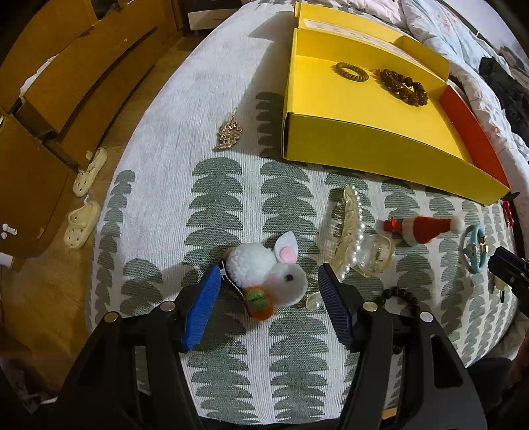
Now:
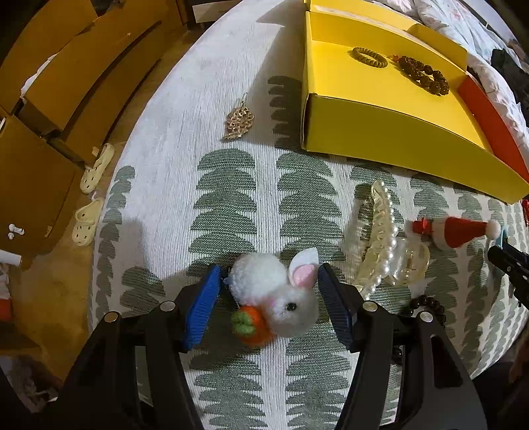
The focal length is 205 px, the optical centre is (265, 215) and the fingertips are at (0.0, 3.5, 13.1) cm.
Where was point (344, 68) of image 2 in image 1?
[326, 83]
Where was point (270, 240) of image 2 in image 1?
[254, 236]
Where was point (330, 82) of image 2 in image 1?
[310, 98]
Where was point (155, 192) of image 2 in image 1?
[154, 193]
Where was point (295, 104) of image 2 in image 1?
[278, 118]
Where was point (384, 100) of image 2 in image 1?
[360, 113]
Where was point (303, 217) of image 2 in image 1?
[282, 216]
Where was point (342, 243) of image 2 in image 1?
[317, 239]
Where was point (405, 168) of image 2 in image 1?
[378, 174]
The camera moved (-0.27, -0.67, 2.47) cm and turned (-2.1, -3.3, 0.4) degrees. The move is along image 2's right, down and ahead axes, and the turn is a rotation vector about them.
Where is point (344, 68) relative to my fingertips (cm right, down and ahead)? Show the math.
Same point in image 1: (326, 83)
Lens distortion: too large to triangulate
Depth: about 19.0 cm
Right of the camera: about 9.7 cm
Down from the camera: about -18.0 cm
From the fingertips = (right, down, depth) - fingertips = (9.7, -18.0, 19.0) - (0.0, 3.5, 13.1) = (9.7, -21.5, 5.9) cm
If I closed now, would that point be between the fingertips? no
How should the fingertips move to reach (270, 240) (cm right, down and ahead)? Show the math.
Same point in image 1: (254, 236)
Lens distortion: small
Without the rotation = (254, 236) rotated by (2.1, 3.3, -0.4) degrees = (266, 228)
Parallax in y = 228 - 240 = -12 px
Pixels from centre = 228 - 215 = 13 px
Depth = (focal length * move down - pixels from centre * move ahead) / parallax = (205 * (-0.67) - 13 * 2.47) / (-12) = (-137.35 - 32.11) / (-12) = -169.46 / (-12) = 14.1 cm
Right of the camera = (x - centre x) * depth / focal length = (270 - 265) * 14.1 / 205 = 0.3 cm
Down from the camera = (y - centre y) * depth / focal length = (240 - 215) * 14.1 / 205 = 1.7 cm
From the fingertips = (right, down, depth) - fingertips = (0.3, 1.7, 14.1) - (0.0, 3.5, 13.1) = (0.3, -1.8, 1.0) cm
If I closed now, would that point be between the fingertips? maybe
